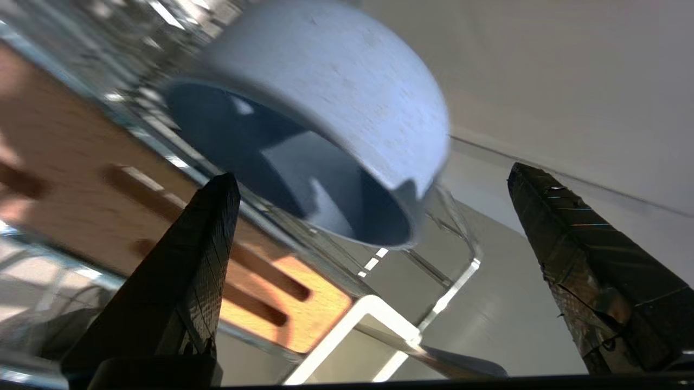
Does the photo show a slotted wooden strip? Format: JSON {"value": true}
camera to the spot at (160, 320) distance pls
[millimeters] No need to be exact. Format: JSON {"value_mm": 66}
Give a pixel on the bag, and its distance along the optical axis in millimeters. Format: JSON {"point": null, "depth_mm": null}
Distance from camera: which is greater, the spot at (243, 67) or the spot at (107, 143)? Format: JSON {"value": "spot at (107, 143)"}
